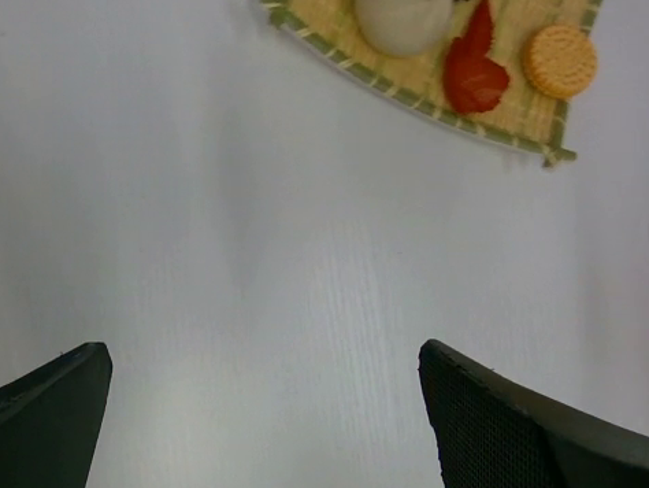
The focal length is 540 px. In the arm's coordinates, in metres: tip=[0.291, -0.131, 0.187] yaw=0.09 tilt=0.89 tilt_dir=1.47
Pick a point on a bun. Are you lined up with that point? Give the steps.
Bun: pixel (403, 4)
Going straight down, the gripper lands at: (194, 318)
Offset right in the picture ≈ 0.113 m
Offset up in the picture ≈ 0.178 m
Picture right, in the arm's axes = (cos(yaw), sin(yaw)) = (cos(0.09), sin(0.09)) = (0.996, 0.090)
Picture up, in the arm's axes = (-sin(yaw), cos(yaw)) = (-0.090, 0.996)
Move = offset right × picture right + offset up × picture up = 0.113 × (0.996, 0.090) + 0.178 × (-0.090, 0.996) = (0.097, 0.187) m
Goal = tip + move = (0.291, -0.131) + (0.097, 0.187) = (0.388, 0.056) m
Length of the move = √(0.097² + 0.187²) = 0.211 m
Lined up (within 0.02 m)? 0.211 ≥ 0.02, so no
